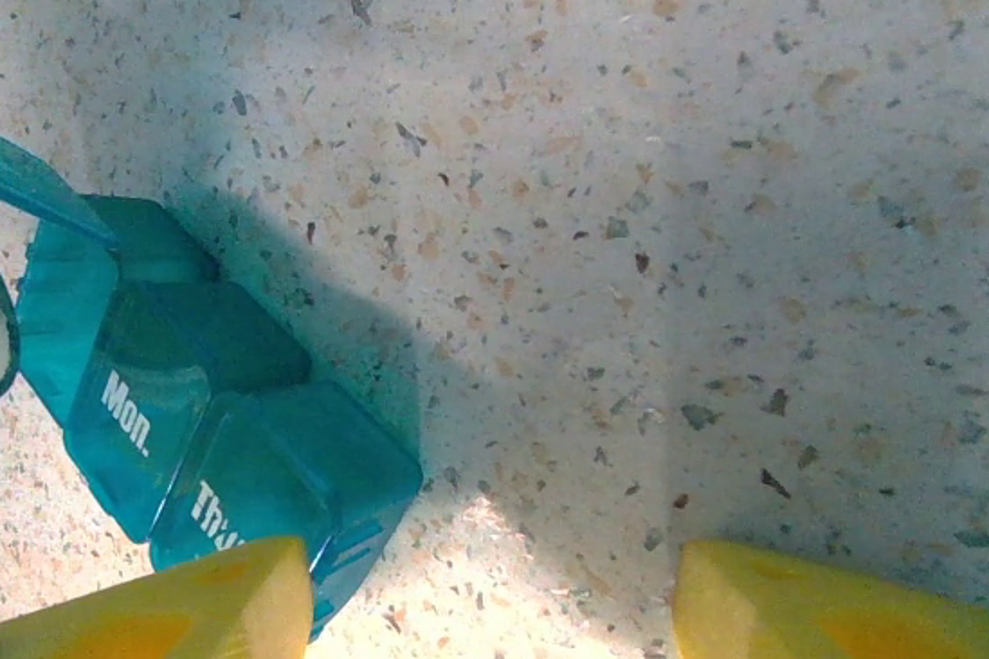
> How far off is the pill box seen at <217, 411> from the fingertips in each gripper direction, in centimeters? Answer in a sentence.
The fingertips need to go 4.3 cm left, 1.0 cm up and 2.2 cm forward.
